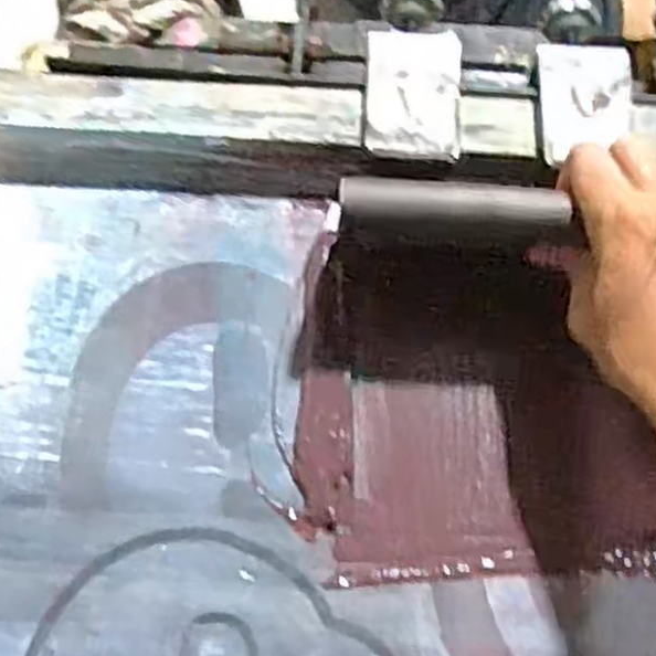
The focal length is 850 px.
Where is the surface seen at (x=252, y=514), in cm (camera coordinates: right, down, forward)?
(-4.0, 9.9, 45.2)

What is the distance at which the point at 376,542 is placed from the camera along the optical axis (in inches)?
17.59

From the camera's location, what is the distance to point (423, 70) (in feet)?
1.57

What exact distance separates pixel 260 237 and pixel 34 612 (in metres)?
0.23

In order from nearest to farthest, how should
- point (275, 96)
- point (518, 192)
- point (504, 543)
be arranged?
point (518, 192) → point (504, 543) → point (275, 96)

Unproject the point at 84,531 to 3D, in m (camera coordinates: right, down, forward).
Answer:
(-0.128, 0.108, 0.453)

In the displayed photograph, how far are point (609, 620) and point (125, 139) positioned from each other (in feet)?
1.23

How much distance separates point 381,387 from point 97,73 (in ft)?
0.79

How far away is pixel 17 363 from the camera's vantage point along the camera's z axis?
1.578 feet

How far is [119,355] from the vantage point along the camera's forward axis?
48.0cm

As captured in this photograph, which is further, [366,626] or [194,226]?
[194,226]

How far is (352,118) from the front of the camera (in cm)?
48.2

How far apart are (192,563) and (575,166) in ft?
0.91

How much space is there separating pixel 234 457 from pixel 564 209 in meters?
0.22

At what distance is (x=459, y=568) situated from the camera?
44.1 cm

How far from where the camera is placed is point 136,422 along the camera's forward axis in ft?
1.54

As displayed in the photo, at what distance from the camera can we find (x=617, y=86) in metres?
0.48

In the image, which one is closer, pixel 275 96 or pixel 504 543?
pixel 504 543

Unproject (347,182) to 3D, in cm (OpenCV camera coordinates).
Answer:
(0.9, -6.8, 39.9)

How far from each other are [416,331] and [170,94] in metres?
0.19

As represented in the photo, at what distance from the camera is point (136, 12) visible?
0.56 m

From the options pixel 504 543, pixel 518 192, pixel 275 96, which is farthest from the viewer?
pixel 275 96

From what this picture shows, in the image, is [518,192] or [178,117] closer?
[518,192]
